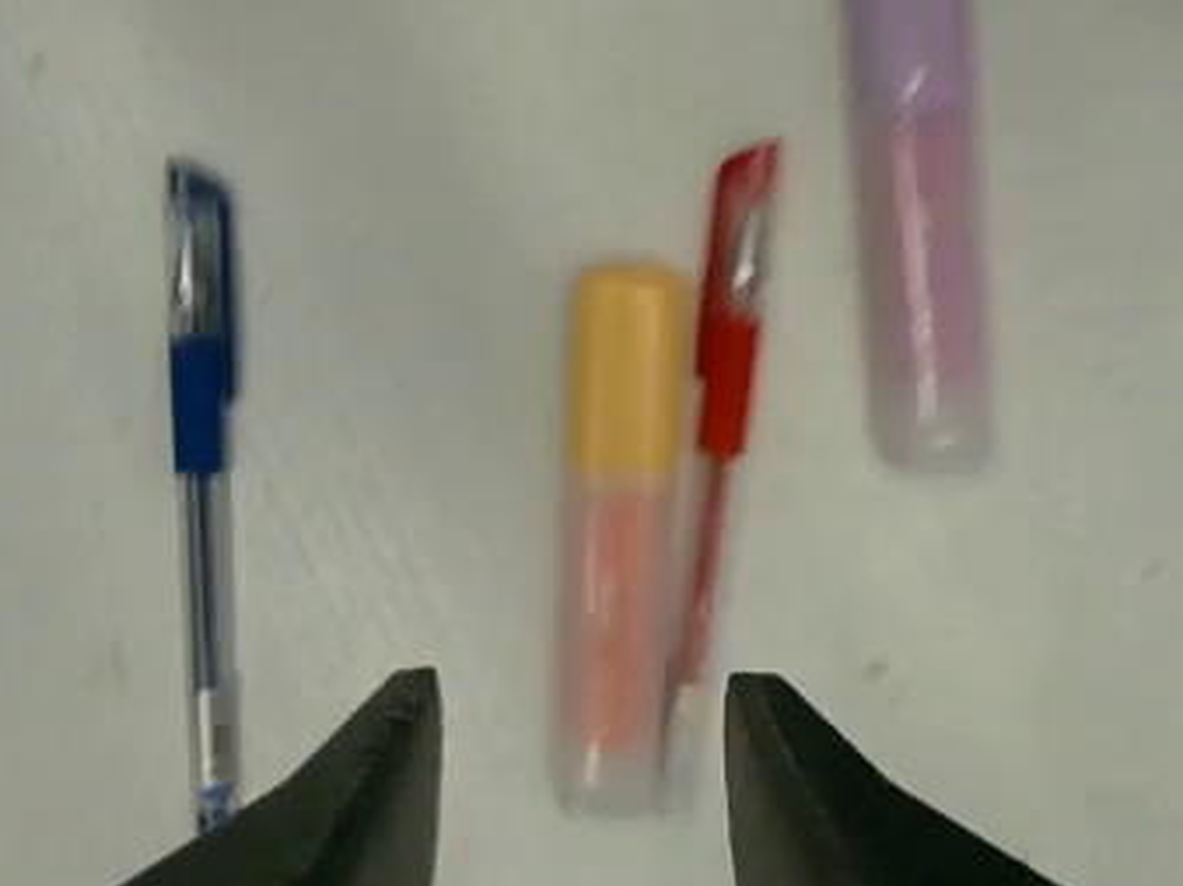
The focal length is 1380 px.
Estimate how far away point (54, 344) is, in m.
0.294
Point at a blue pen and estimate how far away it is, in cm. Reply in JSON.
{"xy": [204, 260], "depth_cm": 28.8}
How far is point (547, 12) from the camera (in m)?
0.284
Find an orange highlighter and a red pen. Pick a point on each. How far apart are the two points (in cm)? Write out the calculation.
Orange highlighter: pixel (624, 358), depth: about 27.7 cm
Red pen: pixel (733, 281), depth: about 28.5 cm
Offset across the image: about 2.8 cm
Depth offset = 28.5 - 27.7 = 0.8 cm
Total distance = sqrt(offset across the image^2 + depth offset^2) = sqrt(2.8^2 + 0.8^2) = 2.9 cm
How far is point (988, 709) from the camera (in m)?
0.302
